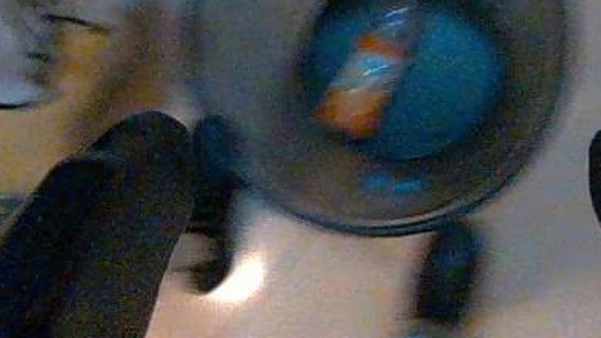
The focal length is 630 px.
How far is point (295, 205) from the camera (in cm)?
41.5
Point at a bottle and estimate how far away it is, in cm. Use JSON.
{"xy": [354, 102], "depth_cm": 61.4}
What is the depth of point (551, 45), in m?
0.39
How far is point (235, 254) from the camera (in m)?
0.65
